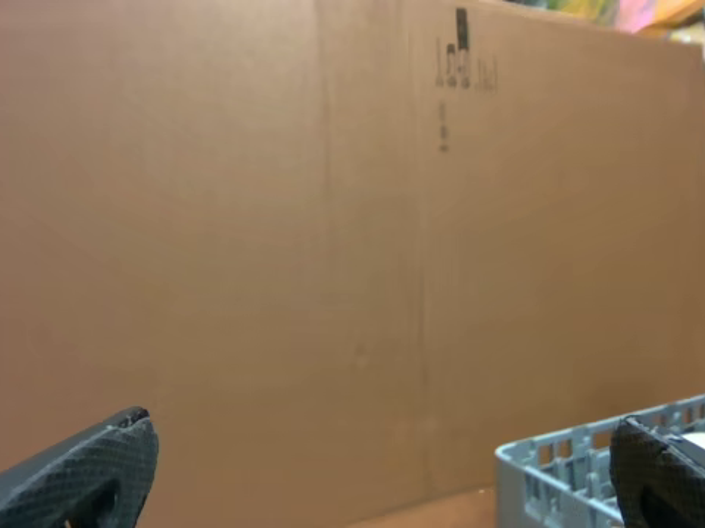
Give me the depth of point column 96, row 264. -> 22.5 inches.
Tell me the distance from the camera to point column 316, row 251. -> 25.5 inches.
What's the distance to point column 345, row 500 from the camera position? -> 25.7 inches.
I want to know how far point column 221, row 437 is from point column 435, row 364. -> 12.1 inches.
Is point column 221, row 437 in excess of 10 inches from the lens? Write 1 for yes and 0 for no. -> 1
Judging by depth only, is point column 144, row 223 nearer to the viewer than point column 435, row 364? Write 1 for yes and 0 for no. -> 1
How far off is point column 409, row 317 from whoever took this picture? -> 27.0 inches.
